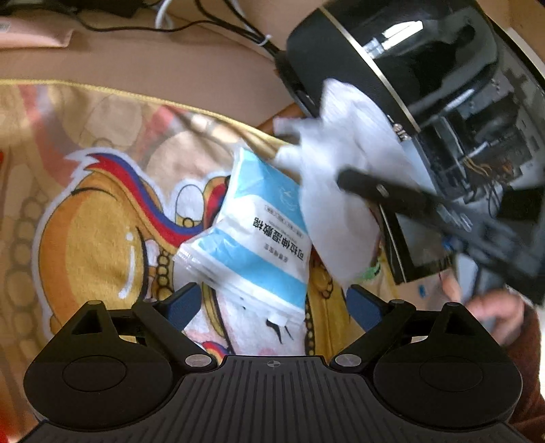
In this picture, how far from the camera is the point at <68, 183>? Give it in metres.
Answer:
Approx. 0.115 metres.
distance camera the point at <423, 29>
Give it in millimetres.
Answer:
Approx. 161 millimetres.
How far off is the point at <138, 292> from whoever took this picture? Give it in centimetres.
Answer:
Approx. 12.7 centimetres.
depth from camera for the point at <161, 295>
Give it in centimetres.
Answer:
Approx. 13.6 centimetres.
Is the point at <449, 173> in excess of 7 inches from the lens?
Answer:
Yes.
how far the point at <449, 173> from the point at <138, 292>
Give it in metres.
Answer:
Approx. 0.557 metres.
